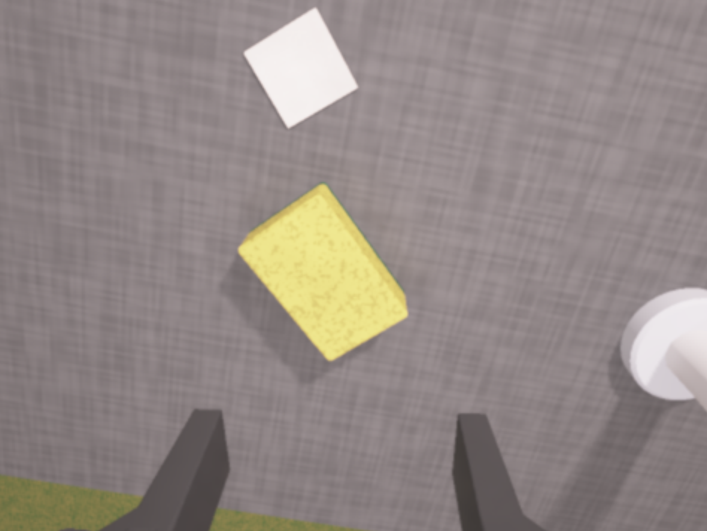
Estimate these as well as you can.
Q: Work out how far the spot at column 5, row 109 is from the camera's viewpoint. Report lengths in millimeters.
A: 352mm.
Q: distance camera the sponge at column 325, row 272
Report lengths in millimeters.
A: 348mm.
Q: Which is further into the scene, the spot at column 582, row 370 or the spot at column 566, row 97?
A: The spot at column 582, row 370.
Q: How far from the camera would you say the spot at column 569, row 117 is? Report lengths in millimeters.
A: 340mm.
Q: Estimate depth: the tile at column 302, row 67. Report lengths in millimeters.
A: 332mm.
